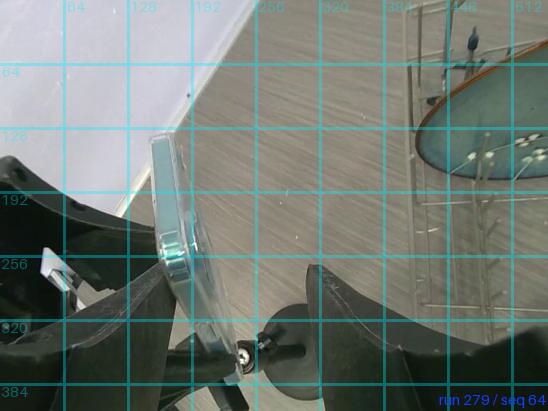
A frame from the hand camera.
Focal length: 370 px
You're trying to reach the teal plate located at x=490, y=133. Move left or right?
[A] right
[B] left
[A]
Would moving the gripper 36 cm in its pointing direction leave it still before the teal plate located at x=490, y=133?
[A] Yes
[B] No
[B]
